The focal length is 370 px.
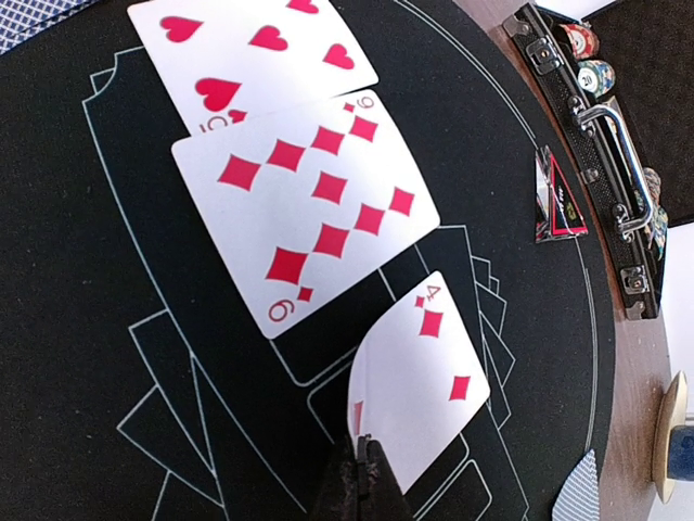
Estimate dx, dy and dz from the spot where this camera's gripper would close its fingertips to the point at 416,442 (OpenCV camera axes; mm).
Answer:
(21, 11, 27)

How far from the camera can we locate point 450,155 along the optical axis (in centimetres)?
15.9

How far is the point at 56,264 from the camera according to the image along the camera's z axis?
71 mm

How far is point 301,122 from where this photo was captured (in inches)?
4.66

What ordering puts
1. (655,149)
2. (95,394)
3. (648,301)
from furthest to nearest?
(655,149), (648,301), (95,394)

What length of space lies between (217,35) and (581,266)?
252 millimetres

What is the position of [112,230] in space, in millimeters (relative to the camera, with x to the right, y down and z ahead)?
(-62, -7, 81)

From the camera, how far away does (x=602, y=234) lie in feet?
0.89

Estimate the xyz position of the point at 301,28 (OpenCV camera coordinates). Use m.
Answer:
(-0.020, -0.091, 0.126)

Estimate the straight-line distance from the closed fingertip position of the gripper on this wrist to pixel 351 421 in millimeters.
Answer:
10

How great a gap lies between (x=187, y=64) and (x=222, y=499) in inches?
5.13

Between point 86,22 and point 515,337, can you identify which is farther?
point 515,337

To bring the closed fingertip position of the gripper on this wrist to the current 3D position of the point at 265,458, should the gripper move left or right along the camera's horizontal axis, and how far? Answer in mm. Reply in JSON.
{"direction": "left", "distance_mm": 26}

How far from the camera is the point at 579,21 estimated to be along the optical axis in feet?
1.08

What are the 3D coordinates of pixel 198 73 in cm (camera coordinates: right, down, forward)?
(-4.9, -5.9, 10.0)

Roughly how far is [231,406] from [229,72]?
10.2 centimetres

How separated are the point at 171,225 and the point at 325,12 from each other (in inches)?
4.45

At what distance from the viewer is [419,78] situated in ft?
0.52

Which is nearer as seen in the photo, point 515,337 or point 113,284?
point 113,284

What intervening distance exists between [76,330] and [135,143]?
5.2cm

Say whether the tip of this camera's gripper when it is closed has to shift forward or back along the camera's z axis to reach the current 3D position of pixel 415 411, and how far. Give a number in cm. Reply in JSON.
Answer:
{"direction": "forward", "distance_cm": 2.8}

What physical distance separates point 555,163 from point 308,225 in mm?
176

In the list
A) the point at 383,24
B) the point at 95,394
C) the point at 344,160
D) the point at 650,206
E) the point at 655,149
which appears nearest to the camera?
the point at 95,394

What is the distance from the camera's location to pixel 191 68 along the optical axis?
3.89 inches

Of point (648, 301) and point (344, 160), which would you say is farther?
point (648, 301)

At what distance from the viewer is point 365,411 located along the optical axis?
4.18 inches

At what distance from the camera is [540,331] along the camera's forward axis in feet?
0.58
